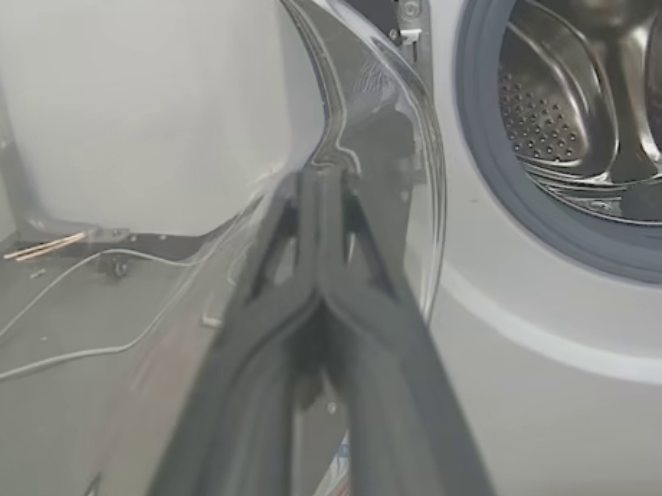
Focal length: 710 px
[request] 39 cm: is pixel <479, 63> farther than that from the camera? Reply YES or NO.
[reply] YES.
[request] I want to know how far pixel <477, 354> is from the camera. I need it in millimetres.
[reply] 596
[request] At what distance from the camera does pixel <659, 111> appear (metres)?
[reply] 0.841
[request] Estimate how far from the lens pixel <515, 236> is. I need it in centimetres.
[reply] 56.0
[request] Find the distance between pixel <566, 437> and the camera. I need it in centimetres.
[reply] 62.0
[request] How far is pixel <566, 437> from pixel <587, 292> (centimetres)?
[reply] 13.4
